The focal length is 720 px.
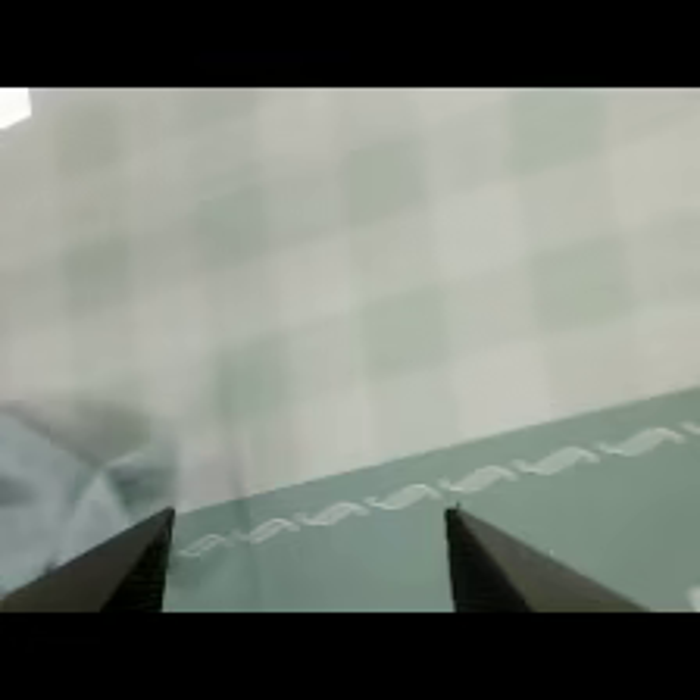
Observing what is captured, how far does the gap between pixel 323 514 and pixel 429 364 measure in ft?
0.301

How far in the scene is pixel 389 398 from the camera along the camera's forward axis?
355mm

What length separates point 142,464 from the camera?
387 mm

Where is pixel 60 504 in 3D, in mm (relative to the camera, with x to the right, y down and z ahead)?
(-135, 64, 397)

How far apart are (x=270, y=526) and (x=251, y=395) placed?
0.224 ft

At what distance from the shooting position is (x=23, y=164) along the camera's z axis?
416 millimetres

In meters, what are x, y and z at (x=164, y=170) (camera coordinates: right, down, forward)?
(-0.076, -0.120, 0.392)

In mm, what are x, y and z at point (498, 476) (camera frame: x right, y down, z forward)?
(92, 42, 340)

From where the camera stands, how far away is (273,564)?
0.365 metres

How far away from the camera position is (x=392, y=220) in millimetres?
359

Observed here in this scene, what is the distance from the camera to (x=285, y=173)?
0.374m

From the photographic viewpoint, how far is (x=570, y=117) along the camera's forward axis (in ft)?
1.112

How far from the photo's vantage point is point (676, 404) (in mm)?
322

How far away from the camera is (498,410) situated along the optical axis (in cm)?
34.2

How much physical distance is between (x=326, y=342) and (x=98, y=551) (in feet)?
0.725

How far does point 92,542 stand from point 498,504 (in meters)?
0.216

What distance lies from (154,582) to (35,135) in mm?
329
